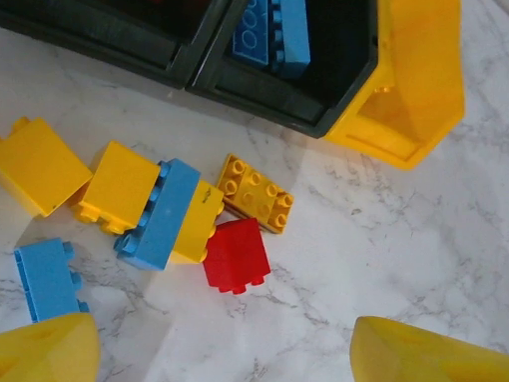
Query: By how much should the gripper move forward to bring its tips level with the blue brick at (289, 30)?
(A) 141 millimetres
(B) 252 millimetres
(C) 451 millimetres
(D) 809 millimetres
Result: B
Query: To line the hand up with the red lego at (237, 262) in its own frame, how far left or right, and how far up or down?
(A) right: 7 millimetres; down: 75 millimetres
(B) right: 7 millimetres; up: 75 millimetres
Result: A
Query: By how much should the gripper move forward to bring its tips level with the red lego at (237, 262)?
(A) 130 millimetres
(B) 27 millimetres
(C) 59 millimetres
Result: A
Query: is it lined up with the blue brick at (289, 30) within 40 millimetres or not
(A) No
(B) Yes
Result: A
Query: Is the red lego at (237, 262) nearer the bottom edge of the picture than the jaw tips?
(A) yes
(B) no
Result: B
